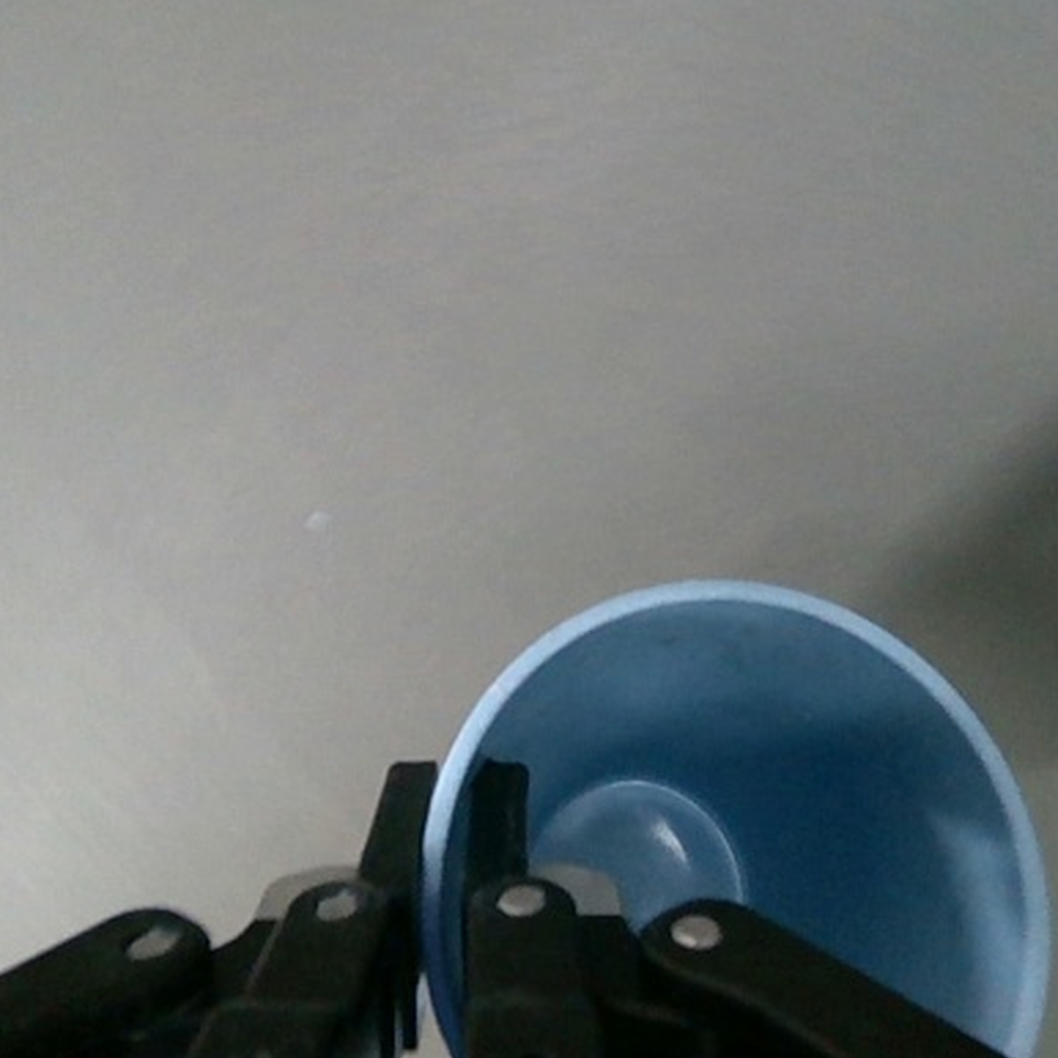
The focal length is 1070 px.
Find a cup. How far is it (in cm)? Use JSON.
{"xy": [735, 856], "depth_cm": 21.1}
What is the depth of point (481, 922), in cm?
11.5
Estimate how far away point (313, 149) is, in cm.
29.9
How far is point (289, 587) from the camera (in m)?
0.41
